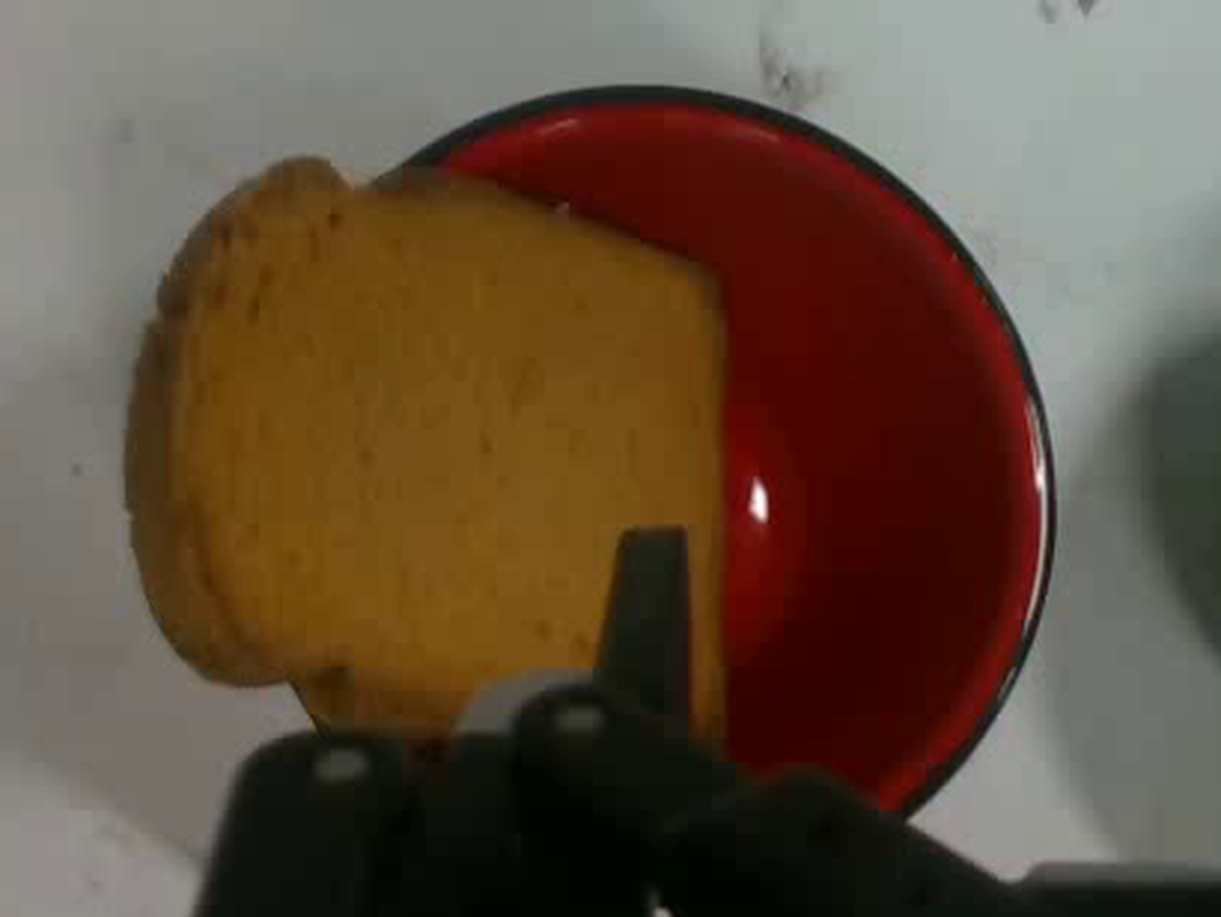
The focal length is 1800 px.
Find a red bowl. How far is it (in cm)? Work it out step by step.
Pixel: (874, 448)
Edge pixels: (627, 91), (981, 736)
Apparent size = √((981 − 627)² + (736 − 91)²) = 736 px
True size ≈ 13.8 cm
Depth = focal length × true size ÷ apparent size = 1800 × 13.8 ÷ 736 = 33.8 cm
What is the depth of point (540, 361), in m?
0.324
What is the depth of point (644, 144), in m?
0.346
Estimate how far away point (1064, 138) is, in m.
0.434
